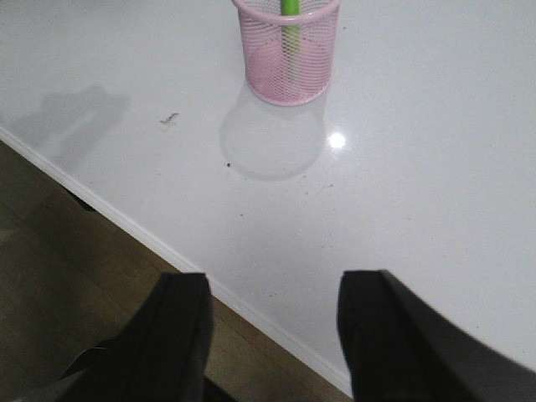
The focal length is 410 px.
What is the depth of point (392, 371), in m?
0.077
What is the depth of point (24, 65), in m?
0.418
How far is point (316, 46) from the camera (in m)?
0.318
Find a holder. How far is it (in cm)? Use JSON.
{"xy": [286, 46], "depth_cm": 30.9}
